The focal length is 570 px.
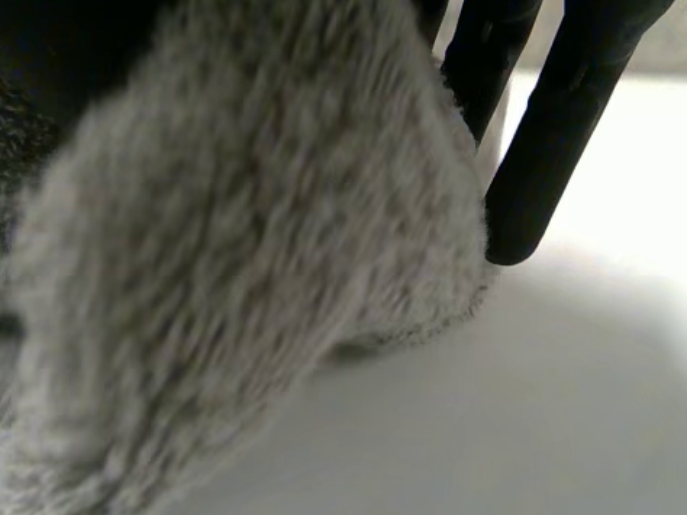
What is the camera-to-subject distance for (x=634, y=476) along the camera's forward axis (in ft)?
1.028

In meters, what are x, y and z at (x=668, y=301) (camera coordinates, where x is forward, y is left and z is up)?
(0.384, -0.217, -0.029)

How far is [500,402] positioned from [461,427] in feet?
0.098

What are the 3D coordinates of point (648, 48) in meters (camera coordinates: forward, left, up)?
(0.567, -0.303, 0.208)

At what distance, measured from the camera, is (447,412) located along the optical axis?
0.348 m

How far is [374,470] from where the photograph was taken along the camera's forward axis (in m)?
0.325

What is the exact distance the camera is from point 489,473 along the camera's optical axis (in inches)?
12.61

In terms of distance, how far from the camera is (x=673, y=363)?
13.98 inches

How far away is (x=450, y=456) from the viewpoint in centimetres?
32.9

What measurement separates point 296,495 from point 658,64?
20.95 inches

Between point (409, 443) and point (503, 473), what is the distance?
5.4 cm

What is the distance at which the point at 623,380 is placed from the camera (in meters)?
0.352

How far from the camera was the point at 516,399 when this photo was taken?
350mm

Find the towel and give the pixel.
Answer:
[235,267]

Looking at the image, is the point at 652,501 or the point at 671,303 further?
the point at 671,303

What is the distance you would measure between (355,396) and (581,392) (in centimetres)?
13.7
